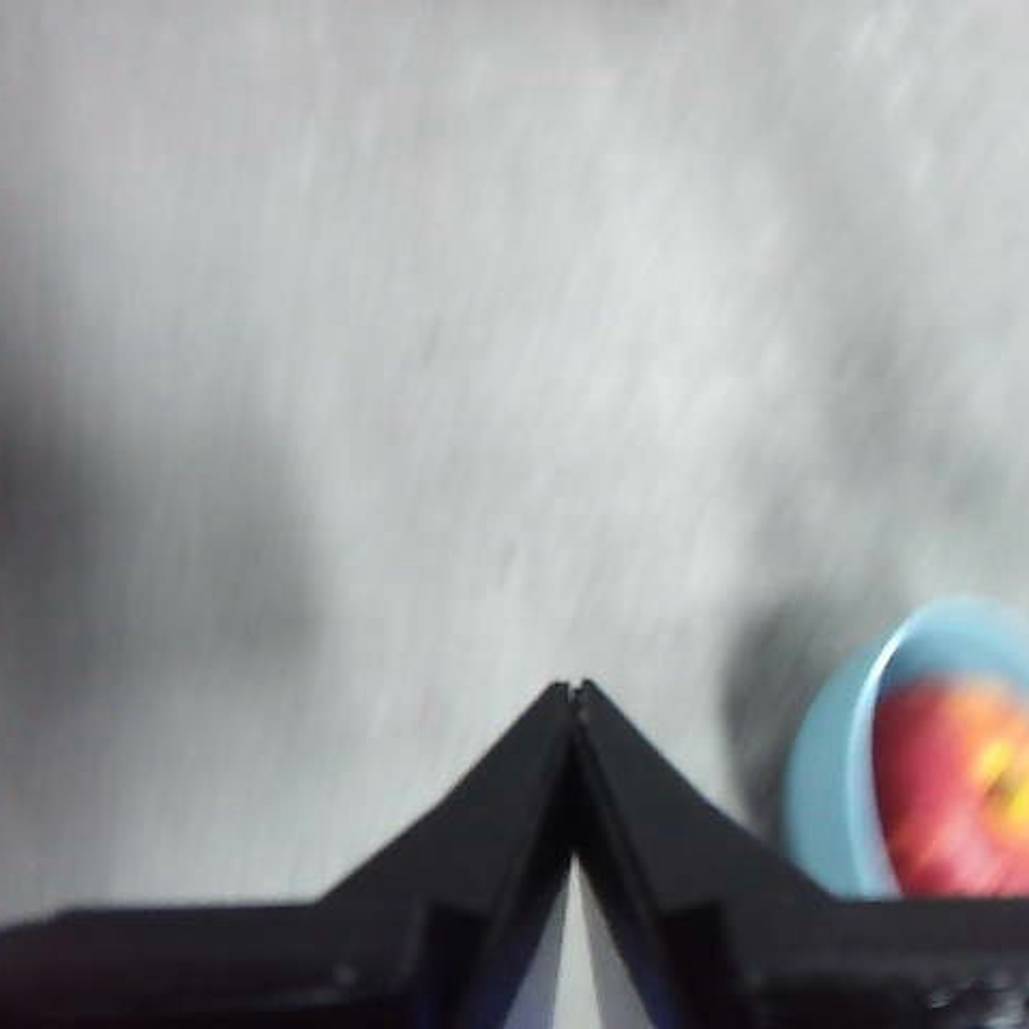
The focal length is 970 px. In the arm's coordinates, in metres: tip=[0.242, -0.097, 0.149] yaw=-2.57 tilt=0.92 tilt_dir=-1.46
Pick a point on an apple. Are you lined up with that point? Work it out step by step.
Apple: at (980, 792)
Going straight down, the gripper lands at: (277, 859)
Gap right in the picture ≈ 0.185 m
Gap up in the picture ≈ 0.021 m
Picture right, in the arm's axes = (cos(yaw), sin(yaw)) = (cos(-2.57), sin(-2.57)) = (-0.841, -0.541)
Picture up, in the arm's axes = (-sin(yaw), cos(yaw)) = (0.541, -0.841)
Move = gap right × picture right + gap up × picture up = 0.185 × (-0.841, -0.541) + 0.021 × (0.541, -0.841) = (-0.144, -0.118) m
Target = tip + move = (0.242, -0.097) + (-0.144, -0.118) = (0.098, -0.215) m
Length of the move = √((-0.144)² + (-0.118)²) = 0.186 m
Lined up (within 0.02 m)? 0.186 ≥ 0.02, so no
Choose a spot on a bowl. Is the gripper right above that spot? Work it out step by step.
Bowl: at (957, 633)
Going straight down, the gripper lands at: (277, 859)
Gap right in the picture ≈ 0.201 m
Gap up in the picture ≈ 0.075 m
Picture right, in the arm's axes = (cos(yaw), sin(yaw)) = (cos(-2.57), sin(-2.57)) = (-0.841, -0.541)
Picture up, in the arm's axes = (-sin(yaw), cos(yaw)) = (0.541, -0.841)
Move = gap right × picture right + gap up × picture up = 0.201 × (-0.841, -0.541) + 0.075 × (0.541, -0.841) = (-0.128, -0.172) m
Target = tip + move = (0.242, -0.097) + (-0.128, -0.172) = (0.114, -0.269) m
Length of the move = √((-0.128)² + (-0.172)²) = 0.214 m
Lined up (within 0.02 m)? 0.214 ≥ 0.02, so no
